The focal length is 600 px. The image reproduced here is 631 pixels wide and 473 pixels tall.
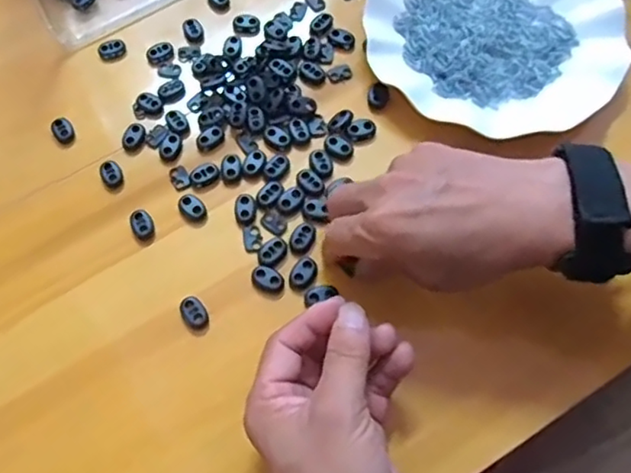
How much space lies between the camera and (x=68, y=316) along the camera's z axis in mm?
373

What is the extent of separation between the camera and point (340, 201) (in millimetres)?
369

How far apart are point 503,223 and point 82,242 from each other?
0.265 m

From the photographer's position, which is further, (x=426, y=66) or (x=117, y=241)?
(x=426, y=66)

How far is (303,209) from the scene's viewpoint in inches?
16.28

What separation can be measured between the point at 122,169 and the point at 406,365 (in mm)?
233

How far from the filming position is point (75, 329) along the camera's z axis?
0.371m

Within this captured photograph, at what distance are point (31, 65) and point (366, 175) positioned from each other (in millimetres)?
278

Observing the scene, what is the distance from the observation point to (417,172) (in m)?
0.340

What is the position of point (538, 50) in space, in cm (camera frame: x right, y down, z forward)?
(16.5, -14.0, 46.5)

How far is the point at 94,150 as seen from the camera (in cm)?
42.4

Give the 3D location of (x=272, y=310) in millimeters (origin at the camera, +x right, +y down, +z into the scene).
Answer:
(-29, 47, 394)

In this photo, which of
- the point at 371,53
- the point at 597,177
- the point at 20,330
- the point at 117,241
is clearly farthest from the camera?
the point at 371,53

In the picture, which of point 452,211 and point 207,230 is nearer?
point 452,211

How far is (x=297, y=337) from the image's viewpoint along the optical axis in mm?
340

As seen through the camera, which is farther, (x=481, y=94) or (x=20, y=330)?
(x=481, y=94)

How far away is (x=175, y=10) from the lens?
0.470m

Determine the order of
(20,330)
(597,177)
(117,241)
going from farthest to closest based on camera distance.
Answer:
(117,241), (20,330), (597,177)

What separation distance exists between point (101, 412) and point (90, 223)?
12.6 centimetres

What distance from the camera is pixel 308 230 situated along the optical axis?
0.409 m

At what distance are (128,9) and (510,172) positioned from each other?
32.8cm

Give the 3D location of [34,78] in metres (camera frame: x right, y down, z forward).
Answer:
(-0.223, -0.125, 0.444)

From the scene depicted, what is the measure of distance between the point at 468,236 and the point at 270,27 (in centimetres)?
24.5
